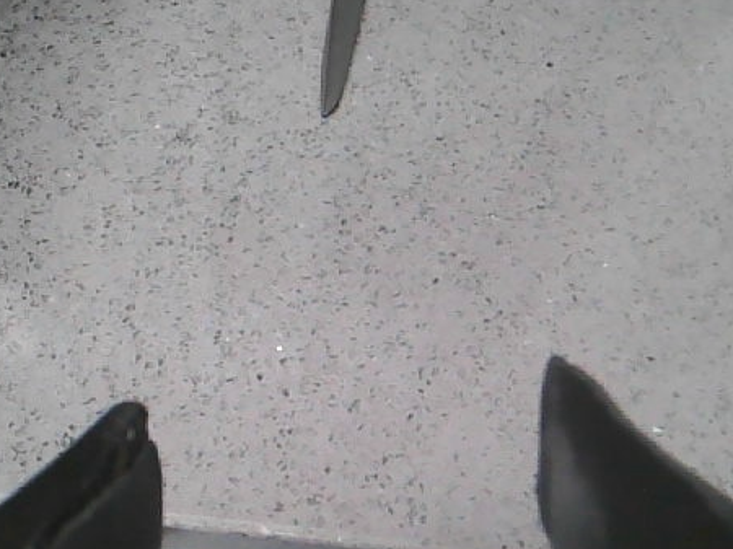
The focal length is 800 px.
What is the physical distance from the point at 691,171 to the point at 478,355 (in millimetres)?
134

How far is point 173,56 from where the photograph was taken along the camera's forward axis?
33.1 cm

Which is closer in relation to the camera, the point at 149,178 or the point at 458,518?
the point at 458,518

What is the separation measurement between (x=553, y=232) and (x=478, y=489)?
108 mm

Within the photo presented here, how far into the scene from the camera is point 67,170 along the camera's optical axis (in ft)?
0.966

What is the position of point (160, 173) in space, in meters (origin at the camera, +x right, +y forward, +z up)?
(-0.078, 0.300, 0.038)

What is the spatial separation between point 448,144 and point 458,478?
137mm

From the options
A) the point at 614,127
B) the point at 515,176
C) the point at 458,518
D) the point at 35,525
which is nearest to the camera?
the point at 35,525

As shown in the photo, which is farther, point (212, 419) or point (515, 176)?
point (515, 176)

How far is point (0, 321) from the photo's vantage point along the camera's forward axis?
262mm

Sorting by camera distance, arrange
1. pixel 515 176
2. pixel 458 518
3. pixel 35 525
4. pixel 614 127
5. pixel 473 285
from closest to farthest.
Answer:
pixel 35 525 → pixel 458 518 → pixel 473 285 → pixel 515 176 → pixel 614 127

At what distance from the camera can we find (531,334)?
290 millimetres

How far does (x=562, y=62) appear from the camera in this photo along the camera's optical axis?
1.196ft

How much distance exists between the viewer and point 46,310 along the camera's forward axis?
0.266 meters

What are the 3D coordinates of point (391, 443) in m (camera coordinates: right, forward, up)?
(0.008, 0.262, -0.054)

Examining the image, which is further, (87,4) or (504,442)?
(87,4)

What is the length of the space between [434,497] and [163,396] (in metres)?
0.091

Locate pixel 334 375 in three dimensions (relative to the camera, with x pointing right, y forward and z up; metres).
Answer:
(-0.011, 0.271, -0.034)

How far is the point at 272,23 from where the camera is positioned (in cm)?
35.0

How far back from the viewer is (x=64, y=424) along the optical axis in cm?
24.9

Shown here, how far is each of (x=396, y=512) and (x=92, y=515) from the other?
17.3 centimetres

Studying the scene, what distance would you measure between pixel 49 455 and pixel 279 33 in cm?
20.0

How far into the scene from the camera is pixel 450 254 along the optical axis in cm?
30.2
